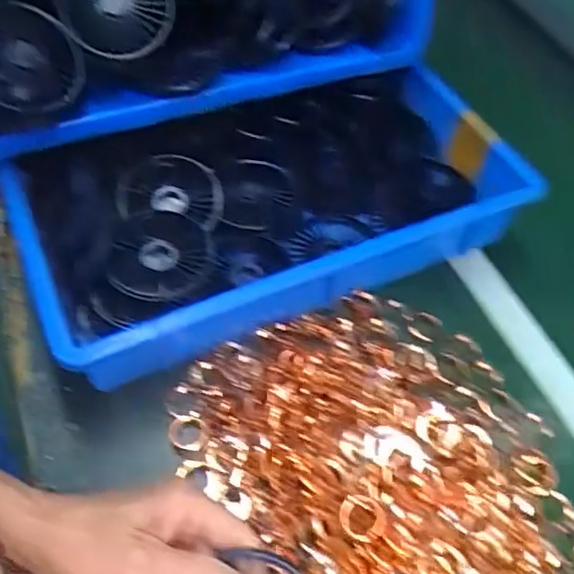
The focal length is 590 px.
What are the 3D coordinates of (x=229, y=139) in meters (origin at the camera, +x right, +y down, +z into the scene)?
(-0.054, -0.140, 0.556)

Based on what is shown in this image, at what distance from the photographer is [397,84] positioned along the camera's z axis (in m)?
0.605

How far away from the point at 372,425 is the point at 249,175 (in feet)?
0.874

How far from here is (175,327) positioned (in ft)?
1.421

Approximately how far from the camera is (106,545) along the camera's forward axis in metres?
0.308

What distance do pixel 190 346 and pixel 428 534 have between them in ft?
0.719

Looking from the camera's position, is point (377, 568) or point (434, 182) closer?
point (377, 568)

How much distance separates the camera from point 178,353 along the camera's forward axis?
46.3 cm

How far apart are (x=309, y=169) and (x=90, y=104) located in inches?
8.44

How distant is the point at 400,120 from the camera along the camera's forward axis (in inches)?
24.41

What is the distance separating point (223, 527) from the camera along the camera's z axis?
0.342 metres

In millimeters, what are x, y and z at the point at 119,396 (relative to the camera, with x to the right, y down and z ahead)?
(-132, 85, 461)

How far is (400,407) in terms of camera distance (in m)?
0.454

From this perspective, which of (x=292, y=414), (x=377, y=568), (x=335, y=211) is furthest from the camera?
(x=335, y=211)

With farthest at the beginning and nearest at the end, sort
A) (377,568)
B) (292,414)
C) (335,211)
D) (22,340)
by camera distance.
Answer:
(335,211) > (22,340) > (292,414) > (377,568)

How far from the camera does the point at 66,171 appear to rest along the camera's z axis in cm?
49.6

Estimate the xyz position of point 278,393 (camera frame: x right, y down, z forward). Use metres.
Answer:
(-0.007, 0.081, 0.447)

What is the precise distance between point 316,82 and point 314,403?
12.73 inches

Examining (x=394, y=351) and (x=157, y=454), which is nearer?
(x=157, y=454)

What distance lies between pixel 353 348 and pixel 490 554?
0.184m

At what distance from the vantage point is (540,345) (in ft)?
1.746

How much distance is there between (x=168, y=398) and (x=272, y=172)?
0.240m

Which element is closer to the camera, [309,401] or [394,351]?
[309,401]
